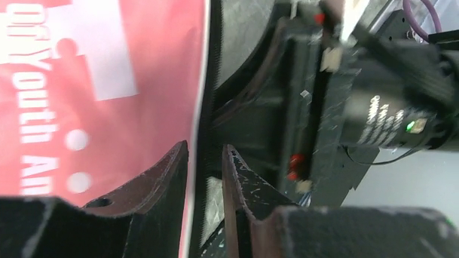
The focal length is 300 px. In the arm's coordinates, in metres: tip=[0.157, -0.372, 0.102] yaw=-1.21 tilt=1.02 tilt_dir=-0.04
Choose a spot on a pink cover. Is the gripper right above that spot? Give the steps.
Pink cover: pixel (93, 18)
Spot straight below the gripper: (164, 142)
Gap right in the picture ≈ -0.046 m
Gap up in the picture ≈ 0.074 m
Picture right, in the arm's axes = (cos(yaw), sin(yaw)) = (cos(-1.21), sin(-1.21)) = (0.353, -0.936)
Picture up, in the arm's axes = (-sin(yaw), cos(yaw)) = (0.936, 0.353)
Move = gap right · picture right + gap up · picture up = -0.046 · (0.353, -0.936) + 0.074 · (0.936, 0.353) = (0.053, 0.069) m
New position = tip + move = (0.157, -0.372) + (0.053, 0.069) = (0.210, -0.303) m
Distance to move = √(0.053² + 0.069²) = 0.087 m
Lined up (within 0.02 m)? 0.087 ≥ 0.02, so no
